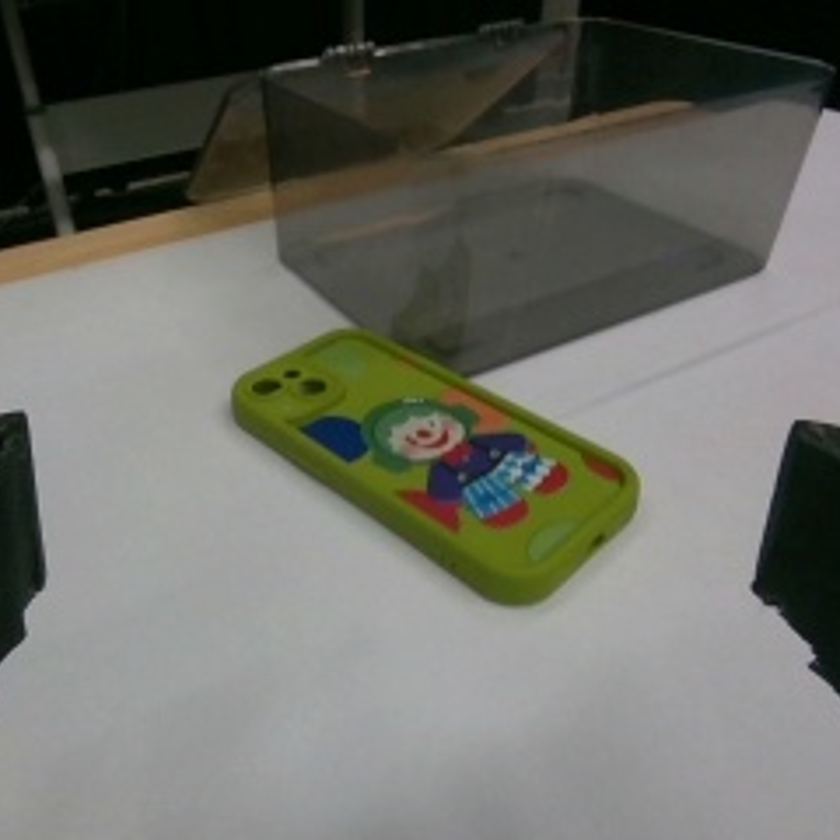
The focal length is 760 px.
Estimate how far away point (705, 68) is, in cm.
39.9
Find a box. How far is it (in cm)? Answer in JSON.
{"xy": [533, 169], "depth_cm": 28.3}
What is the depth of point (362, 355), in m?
0.33
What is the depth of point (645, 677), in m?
0.21
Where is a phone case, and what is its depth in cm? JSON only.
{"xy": [495, 491], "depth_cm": 25.8}
